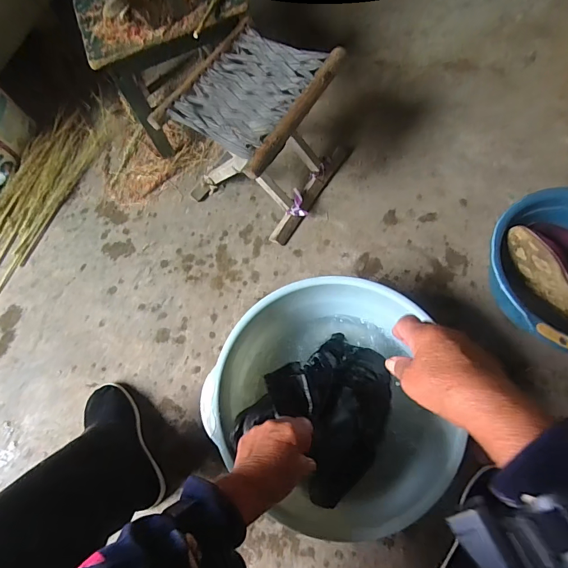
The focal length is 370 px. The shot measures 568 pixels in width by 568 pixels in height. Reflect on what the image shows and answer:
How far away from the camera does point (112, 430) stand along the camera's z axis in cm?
57.5

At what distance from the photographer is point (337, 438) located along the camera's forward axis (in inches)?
20.55

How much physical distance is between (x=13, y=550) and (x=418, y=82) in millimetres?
1345

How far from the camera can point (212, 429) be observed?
55.2 centimetres

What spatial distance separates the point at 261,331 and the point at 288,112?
1.302 feet

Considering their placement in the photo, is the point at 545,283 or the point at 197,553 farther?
the point at 545,283

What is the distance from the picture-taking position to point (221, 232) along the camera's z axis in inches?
35.15

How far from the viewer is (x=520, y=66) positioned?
114.4cm

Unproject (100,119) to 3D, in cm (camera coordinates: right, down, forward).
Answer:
(-59.2, -53.1, 119.3)

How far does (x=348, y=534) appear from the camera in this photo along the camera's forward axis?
495mm

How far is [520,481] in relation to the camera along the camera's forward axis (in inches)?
8.89

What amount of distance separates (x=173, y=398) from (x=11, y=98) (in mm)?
1147

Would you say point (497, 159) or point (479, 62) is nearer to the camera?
point (497, 159)

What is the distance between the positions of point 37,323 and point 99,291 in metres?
0.153

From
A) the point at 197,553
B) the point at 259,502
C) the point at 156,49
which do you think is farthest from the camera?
the point at 156,49

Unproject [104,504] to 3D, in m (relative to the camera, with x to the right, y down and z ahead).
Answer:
(-0.222, 0.272, 0.456)

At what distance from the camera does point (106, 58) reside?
2.558 ft

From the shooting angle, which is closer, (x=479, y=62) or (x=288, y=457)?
(x=288, y=457)

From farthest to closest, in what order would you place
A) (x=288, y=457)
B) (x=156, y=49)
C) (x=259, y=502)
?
(x=156, y=49), (x=288, y=457), (x=259, y=502)

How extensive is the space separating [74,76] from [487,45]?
1474 millimetres

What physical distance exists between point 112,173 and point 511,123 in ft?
3.647

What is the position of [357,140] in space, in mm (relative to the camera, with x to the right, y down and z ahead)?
(199, -391, 1002)

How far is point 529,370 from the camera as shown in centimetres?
69.1
